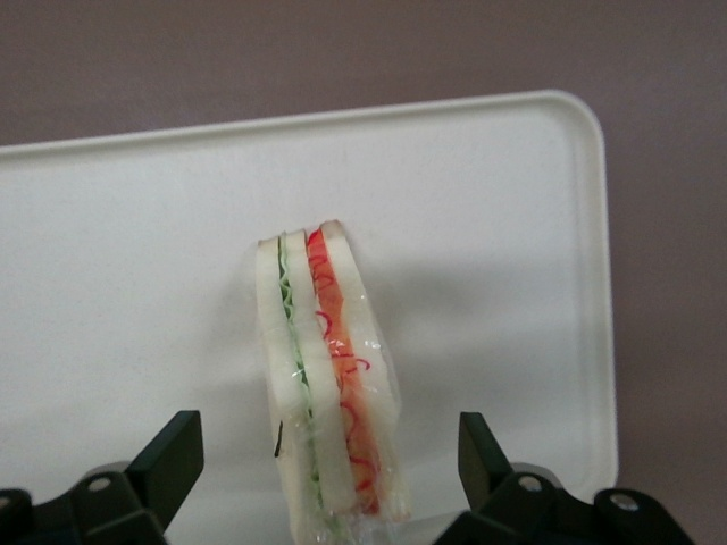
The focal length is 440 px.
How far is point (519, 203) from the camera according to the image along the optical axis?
0.26 meters

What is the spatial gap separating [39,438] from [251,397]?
0.11m

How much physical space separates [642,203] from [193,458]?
28.0 cm

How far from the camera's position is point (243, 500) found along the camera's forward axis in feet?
0.84

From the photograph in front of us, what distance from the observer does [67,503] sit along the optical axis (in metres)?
0.10

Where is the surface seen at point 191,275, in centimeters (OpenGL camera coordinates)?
(-9.4, 0.2, -23.5)

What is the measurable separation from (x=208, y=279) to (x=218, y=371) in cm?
5.2

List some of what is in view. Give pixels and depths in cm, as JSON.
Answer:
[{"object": "sandwich", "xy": [331, 387], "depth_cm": 17.5}]

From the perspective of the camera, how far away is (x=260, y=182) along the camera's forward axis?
234mm

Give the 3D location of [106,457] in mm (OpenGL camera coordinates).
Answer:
(-143, -98, -241)

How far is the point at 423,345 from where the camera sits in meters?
0.26

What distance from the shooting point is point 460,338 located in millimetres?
263

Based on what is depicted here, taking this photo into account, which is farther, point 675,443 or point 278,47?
point 675,443

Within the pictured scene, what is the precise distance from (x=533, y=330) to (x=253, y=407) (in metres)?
0.17

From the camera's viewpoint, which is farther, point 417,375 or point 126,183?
point 417,375

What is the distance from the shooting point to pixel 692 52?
262 millimetres

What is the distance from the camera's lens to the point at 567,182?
26.0 cm

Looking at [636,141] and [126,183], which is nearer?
[126,183]
